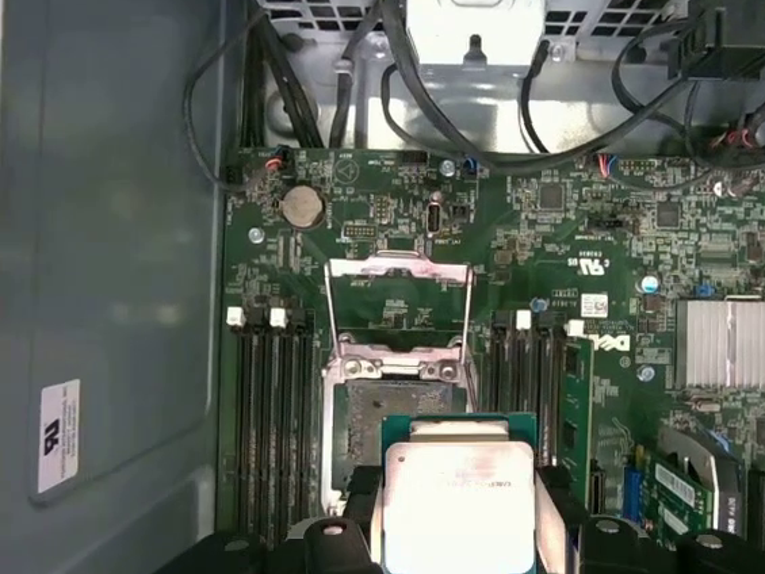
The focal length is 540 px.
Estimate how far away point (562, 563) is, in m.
0.118
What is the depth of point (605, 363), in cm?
26.4
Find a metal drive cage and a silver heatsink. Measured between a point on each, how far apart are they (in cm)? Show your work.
Metal drive cage: at (474, 6), depth ≈ 18.6 cm
Silver heatsink: at (731, 341), depth ≈ 25.2 cm
Gap in the image plane ≈ 17.8 cm
Depth gap = 25.2 - 18.6 = 6.6 cm
Straight-line distance = √(gap in the image plane² + depth gap²) = √(17.8² + 6.6²) = 19.0 cm
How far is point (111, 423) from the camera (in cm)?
18.3
